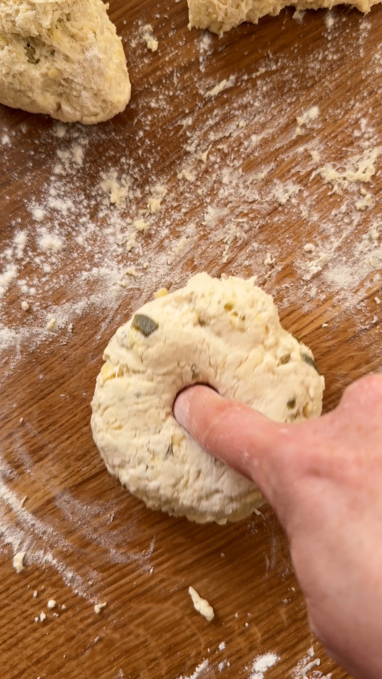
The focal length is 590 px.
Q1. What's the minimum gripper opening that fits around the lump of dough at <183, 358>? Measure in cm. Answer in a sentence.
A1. I'd put it at 9.5 centimetres.

